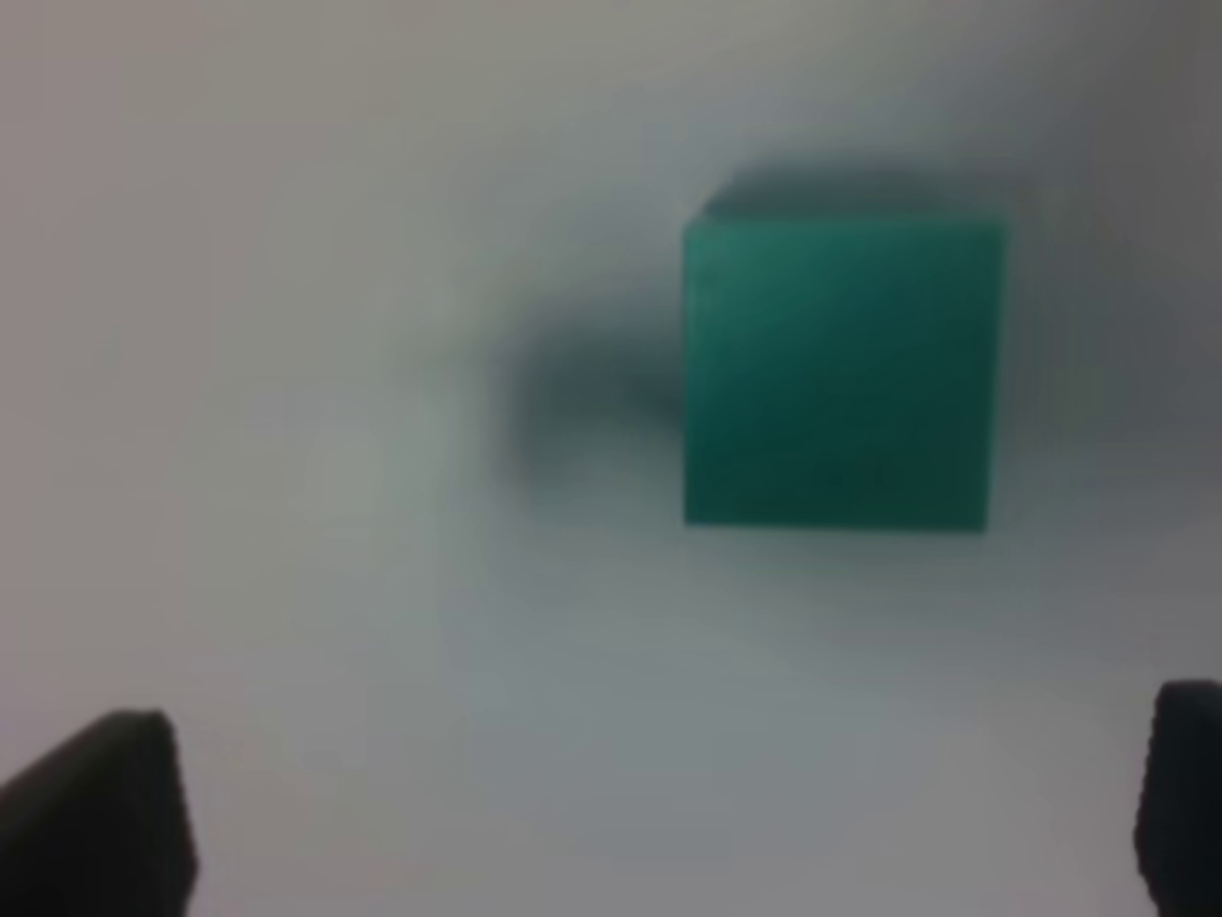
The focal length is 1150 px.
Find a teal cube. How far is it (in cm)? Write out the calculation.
Position in the image: (841, 371)
Endpoints: (839, 527), (846, 215)
Span in the image = √((846 − 839)² + (527 − 215)²) = 312 px
True span ≈ 4.1 cm
Distance = focal length × true span ÷ span in the image = 1150 × 4.1 ÷ 312 = 15.1 cm
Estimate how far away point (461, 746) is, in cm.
20.0
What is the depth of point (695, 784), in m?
0.195
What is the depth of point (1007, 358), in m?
0.175
